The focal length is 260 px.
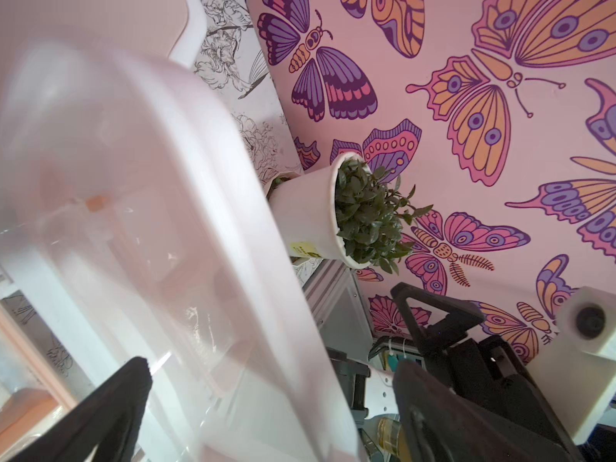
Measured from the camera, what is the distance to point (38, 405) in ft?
0.40

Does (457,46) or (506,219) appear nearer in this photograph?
(457,46)

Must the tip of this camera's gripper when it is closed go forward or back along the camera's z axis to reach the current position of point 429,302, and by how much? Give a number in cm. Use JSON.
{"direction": "forward", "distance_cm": 16.1}

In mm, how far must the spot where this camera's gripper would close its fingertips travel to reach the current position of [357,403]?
317

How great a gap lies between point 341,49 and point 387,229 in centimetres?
30.6

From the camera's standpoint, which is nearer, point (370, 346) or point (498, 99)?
point (498, 99)

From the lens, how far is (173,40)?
6.53 inches

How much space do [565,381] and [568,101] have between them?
0.33 m

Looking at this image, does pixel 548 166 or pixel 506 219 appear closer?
pixel 548 166

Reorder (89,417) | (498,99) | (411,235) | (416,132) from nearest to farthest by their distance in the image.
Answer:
1. (89,417)
2. (498,99)
3. (416,132)
4. (411,235)

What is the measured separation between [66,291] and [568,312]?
1.055ft

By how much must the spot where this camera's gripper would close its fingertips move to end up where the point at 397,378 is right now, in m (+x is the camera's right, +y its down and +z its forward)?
(0.046, 0.003, 0.008)

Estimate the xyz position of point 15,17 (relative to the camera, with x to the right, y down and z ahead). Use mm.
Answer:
(-138, -95, 102)

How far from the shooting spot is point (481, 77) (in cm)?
39.2

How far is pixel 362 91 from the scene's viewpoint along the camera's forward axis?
467mm

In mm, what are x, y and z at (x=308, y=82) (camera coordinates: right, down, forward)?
(-3, -269, 501)

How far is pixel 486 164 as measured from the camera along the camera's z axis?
0.44 meters

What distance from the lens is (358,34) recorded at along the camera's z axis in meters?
0.43

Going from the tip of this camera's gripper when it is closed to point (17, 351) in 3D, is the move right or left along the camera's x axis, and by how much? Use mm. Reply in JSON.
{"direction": "left", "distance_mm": 140}

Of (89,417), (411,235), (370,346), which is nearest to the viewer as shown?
(89,417)

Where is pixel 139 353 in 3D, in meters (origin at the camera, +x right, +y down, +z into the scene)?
(-0.114, 0.078, 0.163)

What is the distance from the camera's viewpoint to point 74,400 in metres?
0.14

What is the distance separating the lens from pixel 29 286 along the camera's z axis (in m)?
0.12

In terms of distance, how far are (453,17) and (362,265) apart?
33.8cm

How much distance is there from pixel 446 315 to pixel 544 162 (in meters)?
0.29

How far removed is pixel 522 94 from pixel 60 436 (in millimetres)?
518

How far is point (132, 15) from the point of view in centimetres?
14.4
